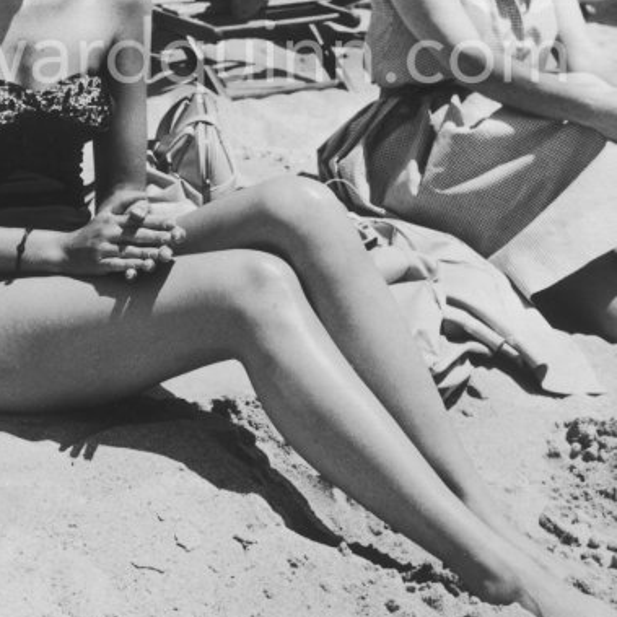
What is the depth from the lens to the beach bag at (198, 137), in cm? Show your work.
Opposite edges: (179, 96), (208, 202)
Real size across the view ≈ 28.3 cm
Apparent size = √((208 − 179)² + (202 − 96)²) = 110 px
Focal length ≈ 1430 px
Distance from the camera = focal length × real size / apparent size = 1430 × 28.3 / 110 = 367.9 cm
